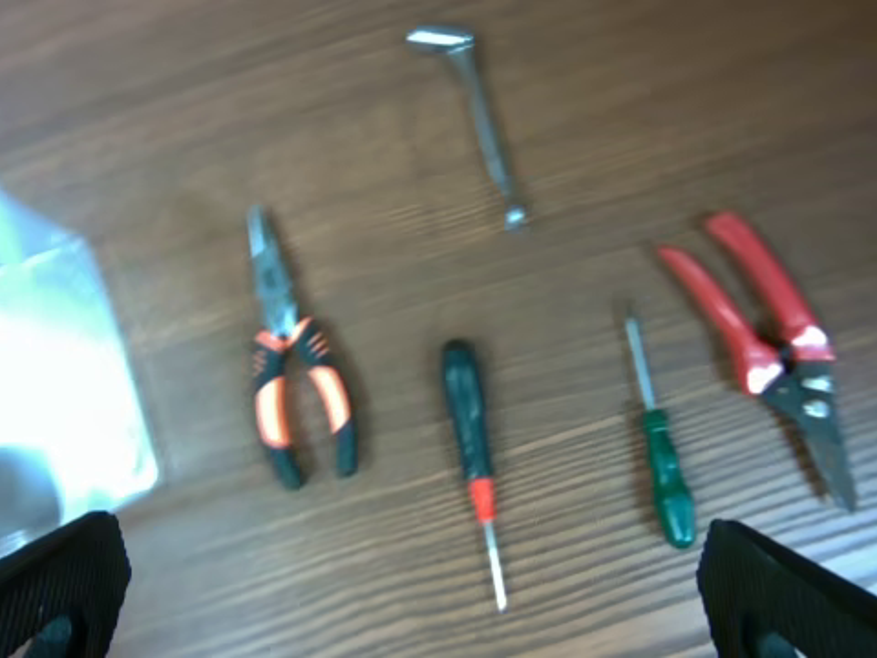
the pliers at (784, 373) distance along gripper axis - 0.208 m
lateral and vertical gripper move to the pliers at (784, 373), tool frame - right: 0.200 m and down: 0.083 m
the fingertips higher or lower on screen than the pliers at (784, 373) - lower
